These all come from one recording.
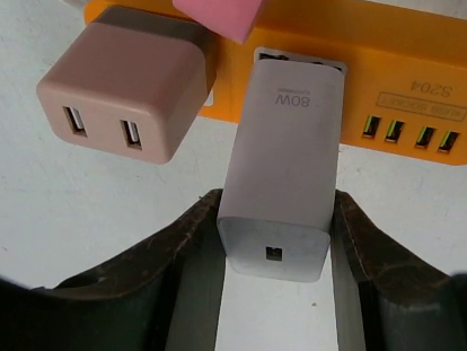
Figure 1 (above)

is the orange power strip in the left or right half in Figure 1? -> right
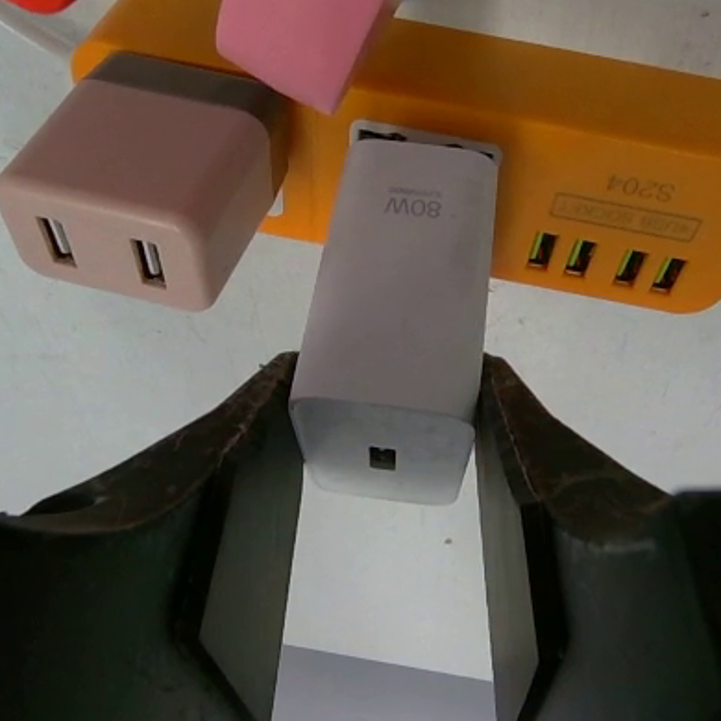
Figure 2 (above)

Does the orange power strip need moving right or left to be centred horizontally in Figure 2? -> left
